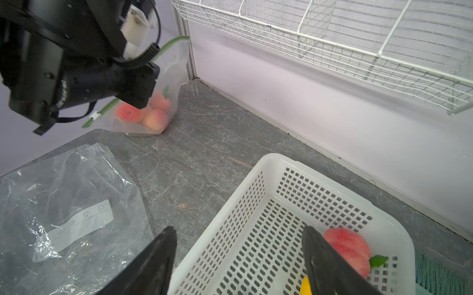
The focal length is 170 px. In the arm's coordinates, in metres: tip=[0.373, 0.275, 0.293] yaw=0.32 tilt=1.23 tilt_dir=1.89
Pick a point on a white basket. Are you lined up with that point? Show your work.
White basket: pixel (245, 257)
Where the gripper would land if it went straight down: (236, 288)
Gap right in the picture ≈ 0.016 m
Gap up in the picture ≈ 0.044 m
Picture right, in the arm's axes = (cos(yaw), sin(yaw)) = (cos(0.32), sin(0.32)) = (0.949, 0.315)
Picture up, in the arm's axes = (-sin(yaw), cos(yaw)) = (-0.315, 0.949)
Move = gap right × picture right + gap up × picture up = 0.016 × (0.949, 0.315) + 0.044 × (-0.315, 0.949) = (0.001, 0.047) m
Goal = tip + move = (0.373, 0.275) + (0.001, 0.047) = (0.374, 0.322) m
Distance to move = √(0.001² + 0.047²) = 0.047 m
Lined up (within 0.02 m)? 0.047 ≥ 0.02, so no
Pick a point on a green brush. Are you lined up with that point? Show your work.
Green brush: pixel (427, 278)
Where the gripper would land if it went straight down: (236, 288)
Gap right in the picture ≈ 0.352 m
Gap up in the picture ≈ 0.016 m
Picture right, in the arm's axes = (cos(yaw), sin(yaw)) = (cos(0.32), sin(0.32)) = (0.949, 0.315)
Picture up, in the arm's axes = (-sin(yaw), cos(yaw)) = (-0.315, 0.949)
Move = gap right × picture right + gap up × picture up = 0.352 × (0.949, 0.315) + 0.016 × (-0.315, 0.949) = (0.329, 0.126) m
Goal = tip + move = (0.373, 0.275) + (0.329, 0.126) = (0.702, 0.401) m
Distance to move = √(0.329² + 0.126²) = 0.352 m
Lined up (within 0.02 m)? 0.352 ≥ 0.02, so no
